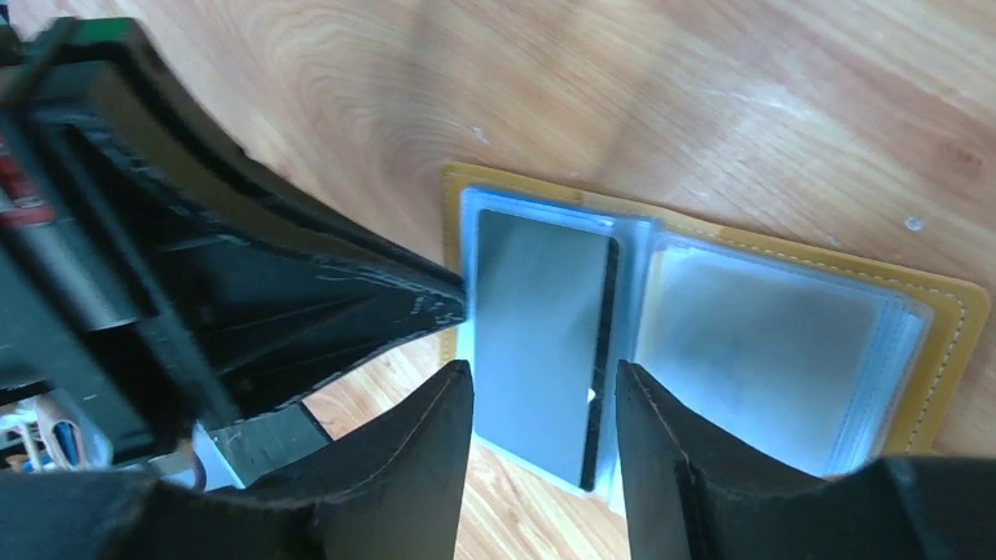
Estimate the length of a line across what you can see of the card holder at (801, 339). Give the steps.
Actual span ≈ 14.0 cm
Edge pixels: (469, 315), (937, 429)
Apparent span = sqrt((937 - 469)^2 + (429 - 315)^2) = 482 px
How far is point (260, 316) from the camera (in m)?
0.158
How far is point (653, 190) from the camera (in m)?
0.154
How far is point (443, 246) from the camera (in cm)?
20.9
